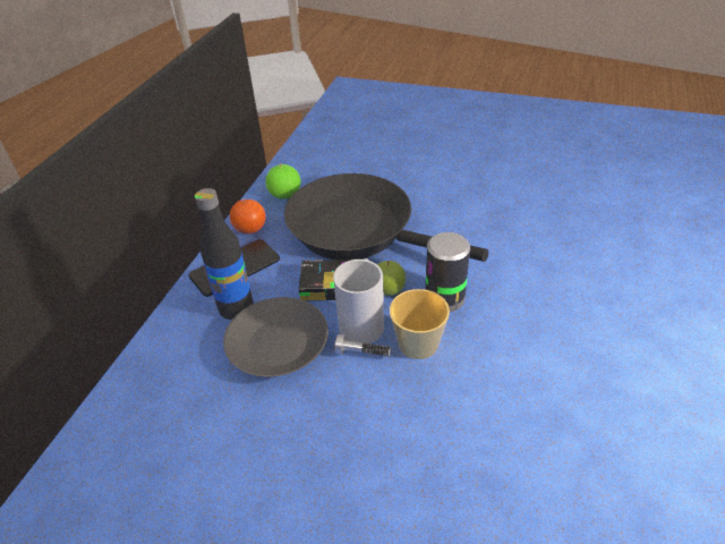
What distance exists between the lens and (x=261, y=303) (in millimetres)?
976

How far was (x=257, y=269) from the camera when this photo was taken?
1061 mm

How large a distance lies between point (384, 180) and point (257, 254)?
0.967 feet

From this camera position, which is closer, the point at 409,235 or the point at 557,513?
the point at 557,513

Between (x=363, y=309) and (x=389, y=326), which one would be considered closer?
(x=363, y=309)

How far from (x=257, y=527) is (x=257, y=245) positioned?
0.530 metres

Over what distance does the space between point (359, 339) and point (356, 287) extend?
3.27 inches

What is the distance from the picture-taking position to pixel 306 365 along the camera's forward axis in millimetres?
876

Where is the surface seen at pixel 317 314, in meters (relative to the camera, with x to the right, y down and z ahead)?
(-0.072, 0.068, 0.953)

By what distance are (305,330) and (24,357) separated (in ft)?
1.856

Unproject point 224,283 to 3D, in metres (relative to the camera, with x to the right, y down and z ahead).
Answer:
(-0.215, 0.019, 0.927)

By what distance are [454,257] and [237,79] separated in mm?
1054

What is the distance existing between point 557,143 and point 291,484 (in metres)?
0.962

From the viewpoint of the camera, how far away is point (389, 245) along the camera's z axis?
1.095 metres

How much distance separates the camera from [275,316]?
0.973 meters

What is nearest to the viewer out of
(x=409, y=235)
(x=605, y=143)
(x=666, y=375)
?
(x=666, y=375)

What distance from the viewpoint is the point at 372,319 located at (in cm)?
89.8

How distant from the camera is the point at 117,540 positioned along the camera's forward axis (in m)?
0.723

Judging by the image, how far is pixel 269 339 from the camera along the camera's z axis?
0.943 m

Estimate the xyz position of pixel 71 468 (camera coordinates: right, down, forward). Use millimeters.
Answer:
(-389, 263, 796)

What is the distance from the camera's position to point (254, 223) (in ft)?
3.649

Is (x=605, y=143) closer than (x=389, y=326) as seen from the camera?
No

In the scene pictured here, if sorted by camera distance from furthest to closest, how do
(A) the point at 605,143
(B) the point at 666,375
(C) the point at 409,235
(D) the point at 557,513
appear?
1. (A) the point at 605,143
2. (C) the point at 409,235
3. (B) the point at 666,375
4. (D) the point at 557,513
